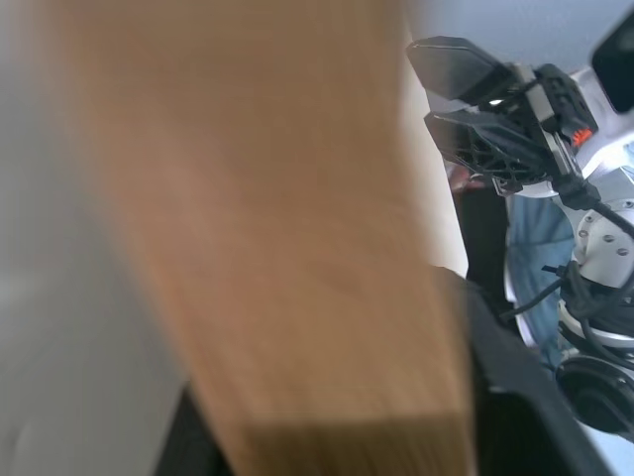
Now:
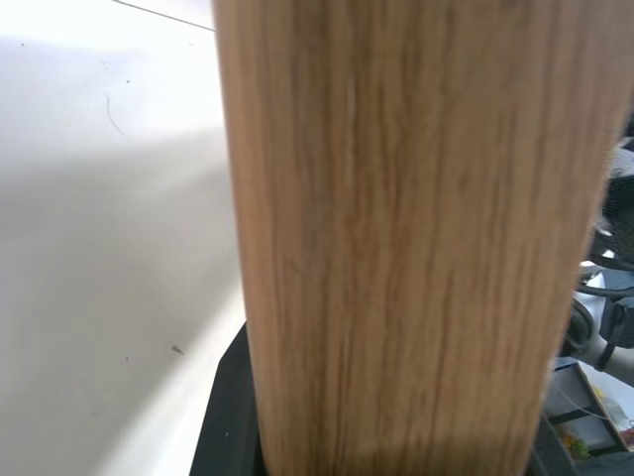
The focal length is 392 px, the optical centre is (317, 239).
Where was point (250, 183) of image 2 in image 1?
moved
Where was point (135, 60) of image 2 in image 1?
out of view
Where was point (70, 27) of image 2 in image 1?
out of view
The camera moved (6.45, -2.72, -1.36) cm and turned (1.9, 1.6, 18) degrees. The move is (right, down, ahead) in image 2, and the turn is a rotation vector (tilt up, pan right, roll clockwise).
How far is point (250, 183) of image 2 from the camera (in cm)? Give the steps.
Same point in image 1: it moved, so can't triangulate
Estimated depth ≈ 4.8 cm
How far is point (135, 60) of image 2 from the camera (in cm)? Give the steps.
Same point in image 1: out of view, so can't triangulate
Estimated depth ≈ 27.0 cm
